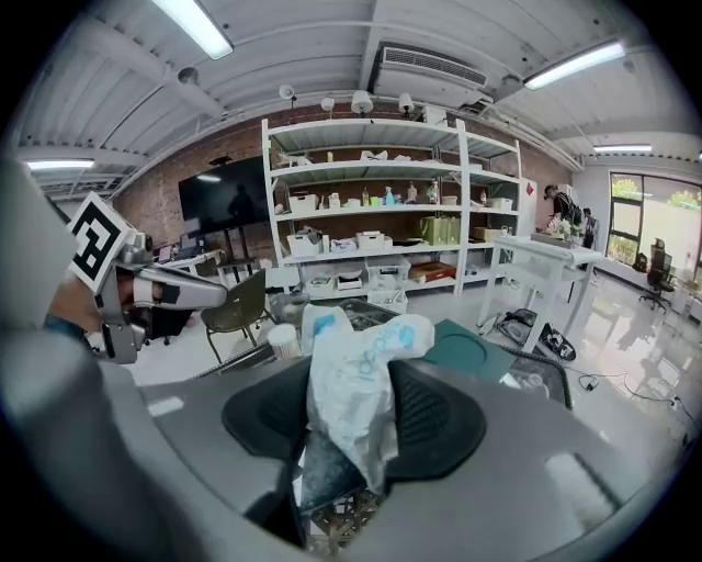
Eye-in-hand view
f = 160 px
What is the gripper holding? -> A crumpled white plastic bag with blue print.
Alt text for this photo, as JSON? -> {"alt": "Fisheye view from a gripper in a bright workshop with shelves, a brick wall and large windows."}
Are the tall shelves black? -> No, they're white.
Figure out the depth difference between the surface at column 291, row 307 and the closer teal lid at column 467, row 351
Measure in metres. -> 1.34m
